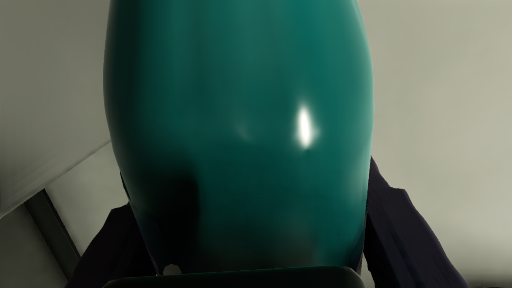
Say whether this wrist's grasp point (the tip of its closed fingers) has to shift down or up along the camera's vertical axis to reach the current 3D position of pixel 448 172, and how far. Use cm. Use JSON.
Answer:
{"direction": "down", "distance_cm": 3.4}

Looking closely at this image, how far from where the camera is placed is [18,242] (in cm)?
106.7

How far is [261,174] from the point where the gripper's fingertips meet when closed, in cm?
9.9

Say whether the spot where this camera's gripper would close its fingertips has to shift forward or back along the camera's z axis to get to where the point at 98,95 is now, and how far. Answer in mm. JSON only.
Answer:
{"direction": "forward", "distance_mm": 49}

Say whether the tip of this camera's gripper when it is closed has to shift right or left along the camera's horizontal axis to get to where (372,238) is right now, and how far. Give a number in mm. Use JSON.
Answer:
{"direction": "right", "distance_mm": 30}

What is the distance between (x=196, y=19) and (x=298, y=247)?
46 mm

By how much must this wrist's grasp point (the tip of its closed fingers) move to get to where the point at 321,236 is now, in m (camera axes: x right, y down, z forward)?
(0.012, 0.007, -0.086)

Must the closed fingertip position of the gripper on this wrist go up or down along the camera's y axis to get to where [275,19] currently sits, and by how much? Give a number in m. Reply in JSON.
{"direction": "up", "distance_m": 0.030}

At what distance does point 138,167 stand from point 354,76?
0.041 meters

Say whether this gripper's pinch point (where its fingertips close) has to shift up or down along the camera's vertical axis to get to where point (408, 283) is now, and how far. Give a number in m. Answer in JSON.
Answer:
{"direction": "down", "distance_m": 0.019}

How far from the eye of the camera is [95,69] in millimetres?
217

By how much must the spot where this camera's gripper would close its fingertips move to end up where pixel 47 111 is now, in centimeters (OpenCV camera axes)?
(-9.5, -2.5, 2.1)

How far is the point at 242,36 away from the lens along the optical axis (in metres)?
0.065

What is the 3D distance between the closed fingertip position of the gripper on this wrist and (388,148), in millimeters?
548

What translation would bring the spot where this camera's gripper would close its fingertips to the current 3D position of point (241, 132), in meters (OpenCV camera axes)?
(-0.004, -0.012, -0.102)

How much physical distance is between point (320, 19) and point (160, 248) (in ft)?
0.178

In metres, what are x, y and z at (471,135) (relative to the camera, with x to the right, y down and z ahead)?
(0.316, -0.012, 0.618)

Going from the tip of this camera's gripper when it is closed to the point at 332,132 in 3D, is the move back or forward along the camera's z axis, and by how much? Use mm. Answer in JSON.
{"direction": "back", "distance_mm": 98}

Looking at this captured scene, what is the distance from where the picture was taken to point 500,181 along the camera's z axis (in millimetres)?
634

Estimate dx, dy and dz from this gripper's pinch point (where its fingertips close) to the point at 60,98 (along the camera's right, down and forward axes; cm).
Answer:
(-9.2, -3.2, 2.8)
